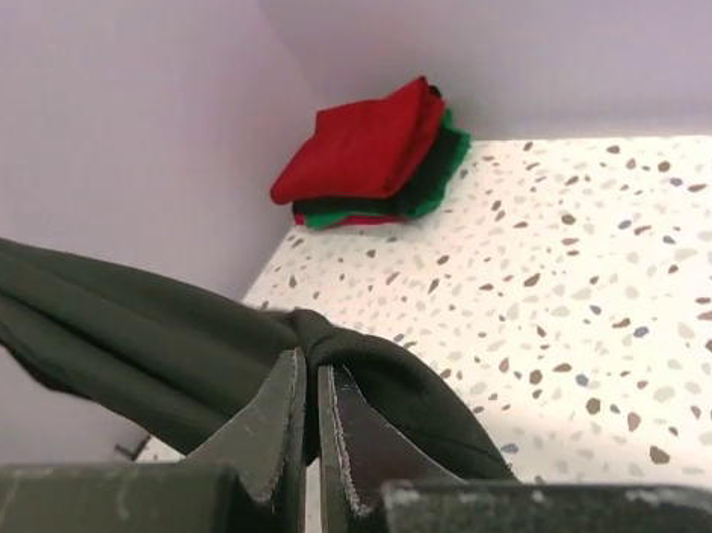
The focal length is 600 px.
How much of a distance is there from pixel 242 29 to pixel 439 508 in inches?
43.00

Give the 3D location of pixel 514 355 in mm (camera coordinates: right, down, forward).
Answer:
(185, 105, 704)

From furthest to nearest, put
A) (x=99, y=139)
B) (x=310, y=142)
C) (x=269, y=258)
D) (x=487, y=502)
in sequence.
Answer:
(x=269, y=258) > (x=310, y=142) > (x=99, y=139) > (x=487, y=502)

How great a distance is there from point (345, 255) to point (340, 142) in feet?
0.602

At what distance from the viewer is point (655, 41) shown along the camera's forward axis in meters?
0.738

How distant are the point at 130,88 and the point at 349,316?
0.476 metres

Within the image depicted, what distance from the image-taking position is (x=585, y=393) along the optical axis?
0.635m

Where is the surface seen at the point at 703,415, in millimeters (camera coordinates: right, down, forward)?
(325, 141, 567)

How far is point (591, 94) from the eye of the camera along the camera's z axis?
0.844 m

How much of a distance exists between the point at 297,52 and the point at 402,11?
0.265m

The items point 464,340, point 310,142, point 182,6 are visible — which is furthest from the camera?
point 310,142

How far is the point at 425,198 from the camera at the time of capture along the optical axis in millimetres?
915

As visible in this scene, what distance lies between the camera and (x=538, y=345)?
697 millimetres

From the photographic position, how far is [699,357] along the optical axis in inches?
23.77

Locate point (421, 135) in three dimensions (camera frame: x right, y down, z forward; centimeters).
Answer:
(9.5, -19.5, 90.2)

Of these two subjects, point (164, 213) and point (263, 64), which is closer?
point (164, 213)

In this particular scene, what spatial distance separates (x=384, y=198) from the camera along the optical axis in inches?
34.96

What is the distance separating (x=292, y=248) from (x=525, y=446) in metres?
0.558

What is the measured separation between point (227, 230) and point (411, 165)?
36.3 cm

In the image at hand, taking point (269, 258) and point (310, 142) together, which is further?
point (269, 258)

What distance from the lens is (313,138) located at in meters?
1.049

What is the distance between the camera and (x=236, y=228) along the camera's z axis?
1.067 metres

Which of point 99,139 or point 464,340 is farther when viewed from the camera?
point 99,139
